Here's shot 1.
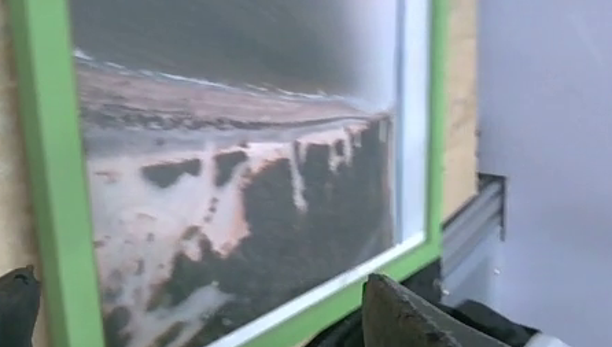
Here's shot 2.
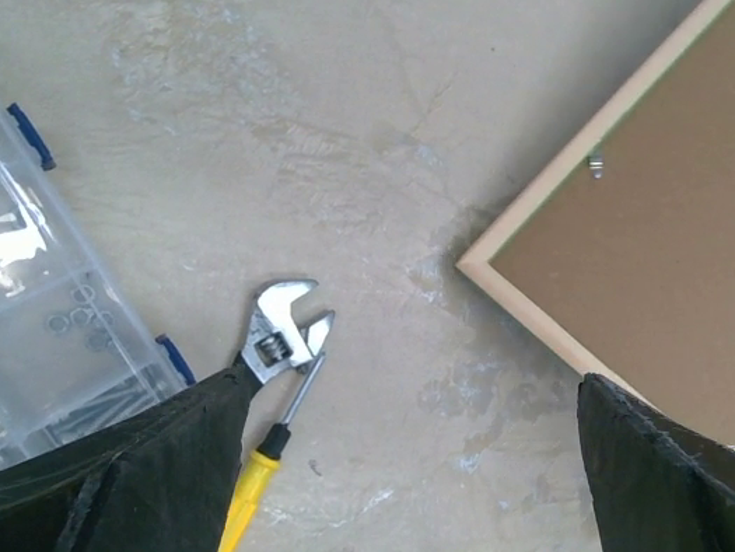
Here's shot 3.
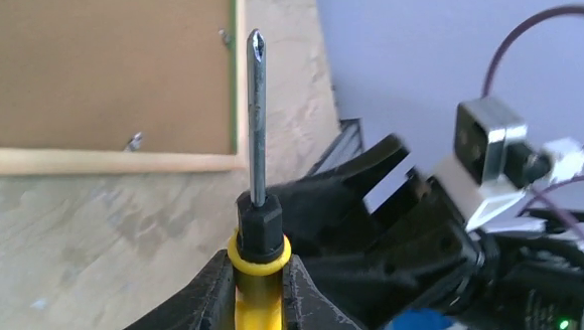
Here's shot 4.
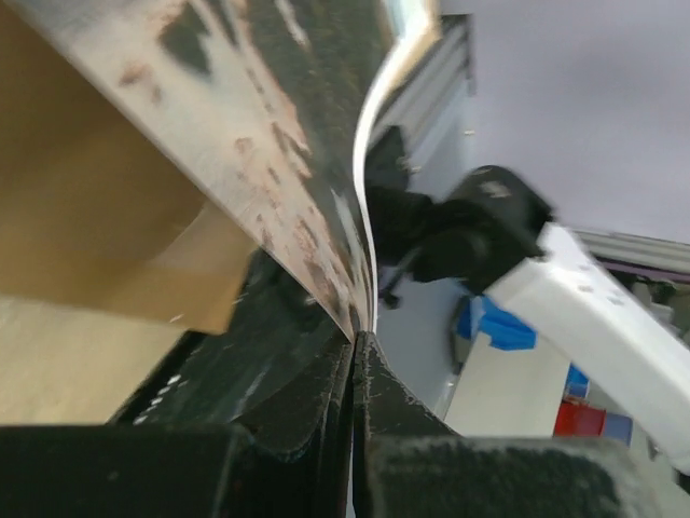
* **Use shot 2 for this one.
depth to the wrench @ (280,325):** 34.8 cm.
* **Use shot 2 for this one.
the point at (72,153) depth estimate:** 32.0 cm.
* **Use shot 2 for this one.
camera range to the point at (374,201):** 38.5 cm.
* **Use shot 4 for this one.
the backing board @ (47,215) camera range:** 19.0 cm.
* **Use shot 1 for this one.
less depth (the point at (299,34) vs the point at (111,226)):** The point at (111,226).
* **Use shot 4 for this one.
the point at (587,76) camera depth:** 49.1 cm.
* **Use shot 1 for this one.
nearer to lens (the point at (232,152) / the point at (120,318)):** The point at (120,318).
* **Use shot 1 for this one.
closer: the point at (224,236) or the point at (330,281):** The point at (224,236).
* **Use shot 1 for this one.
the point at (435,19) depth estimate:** 60.1 cm.
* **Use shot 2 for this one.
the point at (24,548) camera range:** 7.2 cm.
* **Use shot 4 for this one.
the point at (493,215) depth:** 29.4 cm.
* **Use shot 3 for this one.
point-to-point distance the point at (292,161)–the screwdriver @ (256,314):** 43.3 cm.
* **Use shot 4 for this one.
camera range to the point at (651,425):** 30.2 cm.
